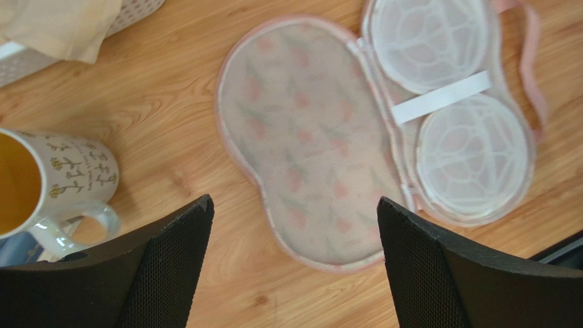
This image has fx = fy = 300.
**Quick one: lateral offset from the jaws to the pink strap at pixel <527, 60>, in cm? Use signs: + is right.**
30.3

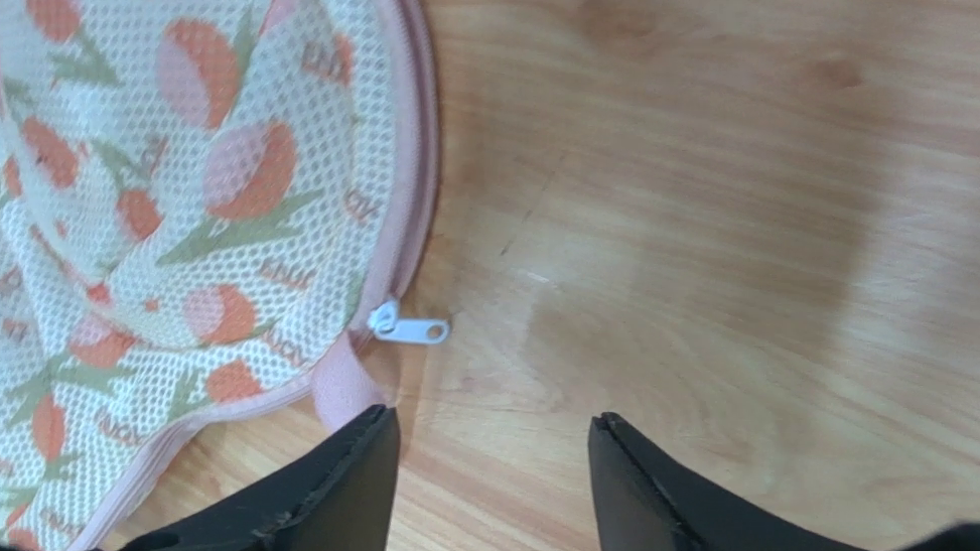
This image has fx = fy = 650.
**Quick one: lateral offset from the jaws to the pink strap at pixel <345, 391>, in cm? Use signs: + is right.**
-4.3

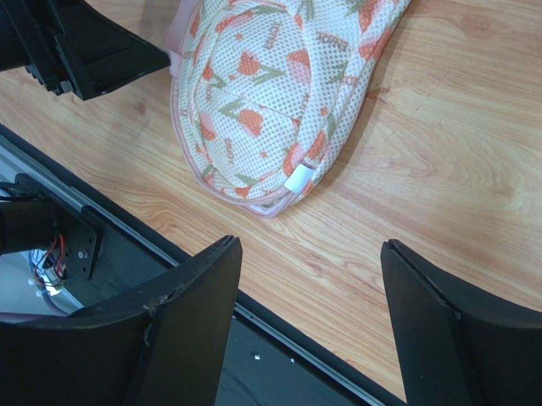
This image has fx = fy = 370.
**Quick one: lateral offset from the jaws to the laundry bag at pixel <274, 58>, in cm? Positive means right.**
-2.6

